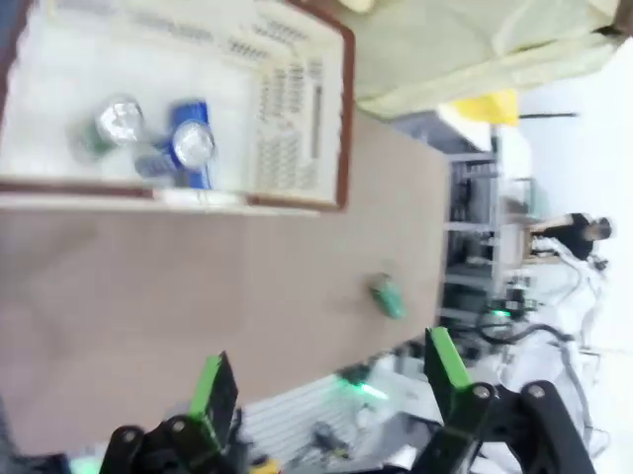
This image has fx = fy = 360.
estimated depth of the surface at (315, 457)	97.0 centimeters.
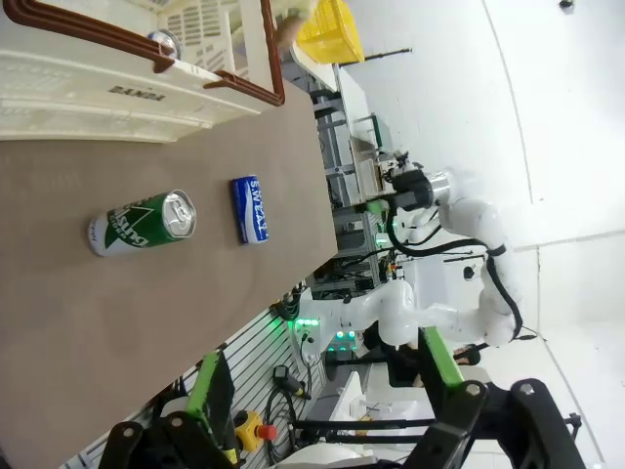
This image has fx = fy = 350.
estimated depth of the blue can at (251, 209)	66.7 centimeters.
